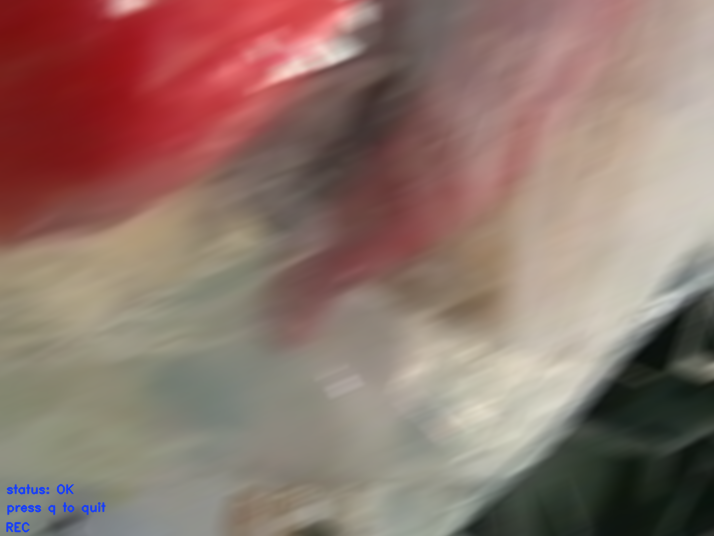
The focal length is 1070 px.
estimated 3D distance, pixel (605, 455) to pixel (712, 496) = 48 millimeters
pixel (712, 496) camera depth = 280 millimeters
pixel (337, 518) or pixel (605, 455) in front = Pixel (337, 518)
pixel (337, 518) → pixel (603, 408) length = 130 millimeters
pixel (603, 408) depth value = 261 millimeters
